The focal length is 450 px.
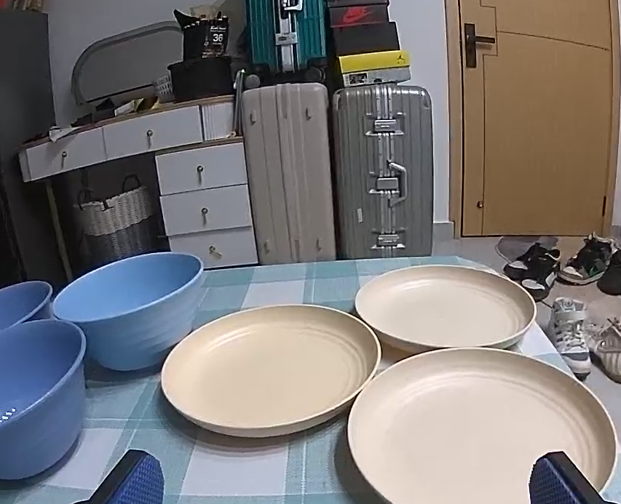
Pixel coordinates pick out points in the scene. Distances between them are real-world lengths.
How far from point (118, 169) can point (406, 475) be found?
6.259 ft

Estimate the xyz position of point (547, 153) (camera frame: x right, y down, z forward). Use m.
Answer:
(1.124, -0.524, 1.920)

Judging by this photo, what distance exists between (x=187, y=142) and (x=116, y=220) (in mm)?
416

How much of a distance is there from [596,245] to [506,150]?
613 millimetres

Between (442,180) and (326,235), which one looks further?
(442,180)

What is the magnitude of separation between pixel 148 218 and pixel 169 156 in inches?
12.36

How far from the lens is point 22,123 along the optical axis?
66.42 inches

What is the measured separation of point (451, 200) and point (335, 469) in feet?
6.332

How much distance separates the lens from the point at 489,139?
1.934m

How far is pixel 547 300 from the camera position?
1.413m

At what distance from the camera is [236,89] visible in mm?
1529

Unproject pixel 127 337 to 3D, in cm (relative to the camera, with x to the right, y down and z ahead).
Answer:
(-16.7, 7.1, 37.5)

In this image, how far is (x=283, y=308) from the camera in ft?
1.591

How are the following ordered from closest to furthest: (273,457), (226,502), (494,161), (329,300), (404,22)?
1. (226,502)
2. (273,457)
3. (329,300)
4. (404,22)
5. (494,161)

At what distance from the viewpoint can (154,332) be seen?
38.8cm

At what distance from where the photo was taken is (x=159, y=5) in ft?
5.775

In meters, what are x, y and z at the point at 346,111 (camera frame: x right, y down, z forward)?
(0.116, -0.484, 1.477)

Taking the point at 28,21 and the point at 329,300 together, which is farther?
the point at 28,21

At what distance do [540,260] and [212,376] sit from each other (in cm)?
145.1

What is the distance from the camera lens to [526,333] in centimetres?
42.5

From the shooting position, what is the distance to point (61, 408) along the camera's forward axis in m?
0.289

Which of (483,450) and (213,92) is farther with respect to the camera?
(213,92)

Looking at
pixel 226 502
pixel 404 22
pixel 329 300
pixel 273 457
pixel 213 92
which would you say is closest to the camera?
pixel 226 502
